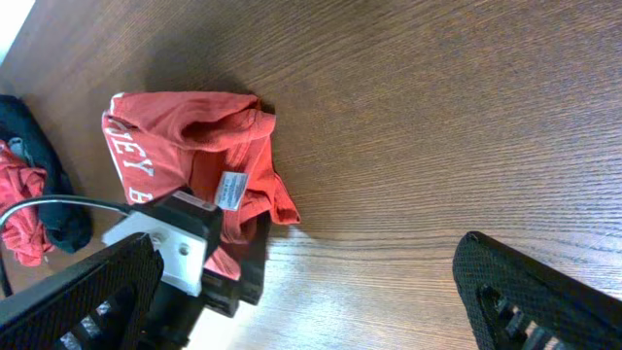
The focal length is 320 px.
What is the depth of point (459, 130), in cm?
21.1
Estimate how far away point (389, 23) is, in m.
0.213
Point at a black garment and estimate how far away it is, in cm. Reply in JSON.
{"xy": [65, 218], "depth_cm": 57.9}
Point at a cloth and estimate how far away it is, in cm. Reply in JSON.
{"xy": [185, 136], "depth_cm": 27.2}
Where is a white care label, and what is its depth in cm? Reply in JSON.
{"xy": [231, 186], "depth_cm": 28.1}
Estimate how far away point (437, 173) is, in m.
0.227
